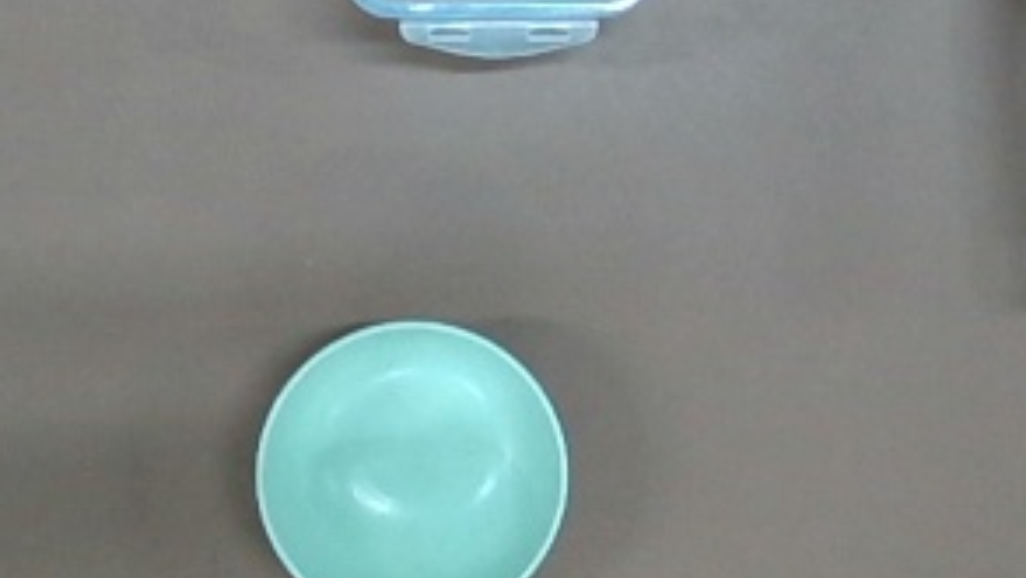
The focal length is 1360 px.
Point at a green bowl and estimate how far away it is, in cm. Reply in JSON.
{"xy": [411, 474], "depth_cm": 61.9}
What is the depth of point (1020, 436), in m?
0.637
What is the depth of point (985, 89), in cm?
63.6
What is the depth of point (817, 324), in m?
0.635
